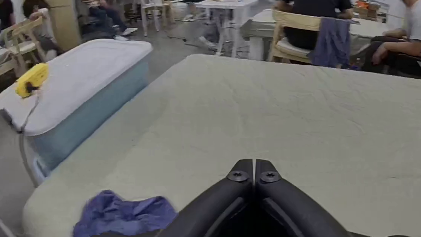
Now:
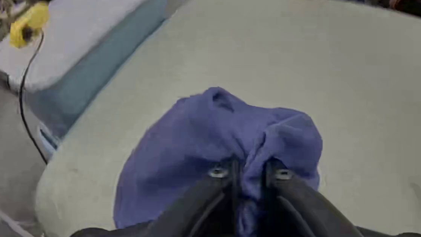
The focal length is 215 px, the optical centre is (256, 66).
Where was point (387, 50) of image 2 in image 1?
[346, 116]
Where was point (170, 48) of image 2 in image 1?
[145, 112]
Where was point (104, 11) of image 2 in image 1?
[91, 79]
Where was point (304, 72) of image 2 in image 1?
[250, 141]
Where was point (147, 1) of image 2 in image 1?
[127, 71]
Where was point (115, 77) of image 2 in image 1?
[97, 131]
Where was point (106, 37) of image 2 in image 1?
[90, 101]
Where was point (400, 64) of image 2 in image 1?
[356, 130]
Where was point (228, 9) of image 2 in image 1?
[203, 78]
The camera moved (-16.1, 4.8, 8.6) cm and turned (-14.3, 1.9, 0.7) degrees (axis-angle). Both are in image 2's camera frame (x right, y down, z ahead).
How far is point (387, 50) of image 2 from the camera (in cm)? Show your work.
In image 1: (346, 116)
Lens distortion: too large to triangulate
Estimated depth ≈ 67.6 cm
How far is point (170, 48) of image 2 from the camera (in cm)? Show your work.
In image 1: (145, 112)
Lens distortion: too large to triangulate
Estimated depth ≈ 60.0 cm
